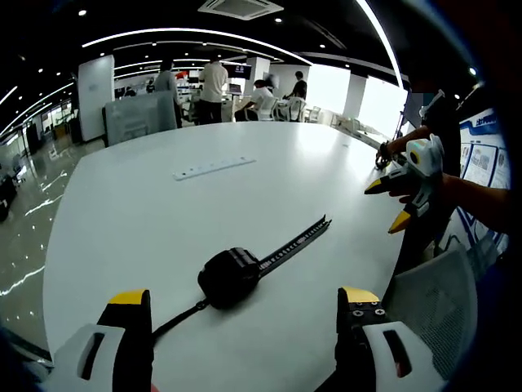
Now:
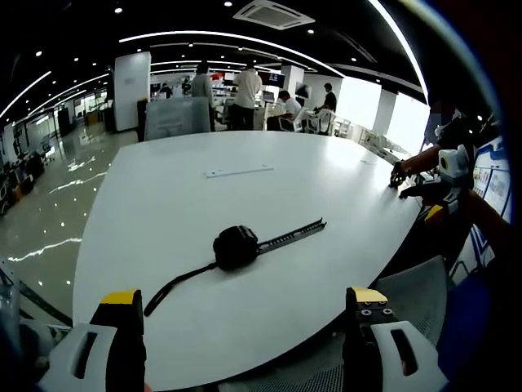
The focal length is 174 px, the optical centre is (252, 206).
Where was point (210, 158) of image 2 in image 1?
[178, 156]
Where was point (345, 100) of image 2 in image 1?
[313, 87]
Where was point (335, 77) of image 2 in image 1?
[302, 66]
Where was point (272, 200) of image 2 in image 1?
[260, 200]
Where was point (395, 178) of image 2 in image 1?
[381, 160]
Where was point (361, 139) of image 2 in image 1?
[332, 124]
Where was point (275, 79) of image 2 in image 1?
[241, 71]
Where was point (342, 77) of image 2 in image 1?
[310, 65]
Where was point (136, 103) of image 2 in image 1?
[101, 109]
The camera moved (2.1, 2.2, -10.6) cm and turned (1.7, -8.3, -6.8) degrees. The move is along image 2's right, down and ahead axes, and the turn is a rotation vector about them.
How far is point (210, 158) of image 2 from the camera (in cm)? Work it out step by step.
Match in image 1: (178, 156)
Lens distortion: too large to triangulate
Depth by eye ≈ 71.0 cm
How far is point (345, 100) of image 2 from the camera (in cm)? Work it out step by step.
Match in image 1: (313, 87)
Lens distortion: too large to triangulate
Depth by eye ≈ 410.3 cm
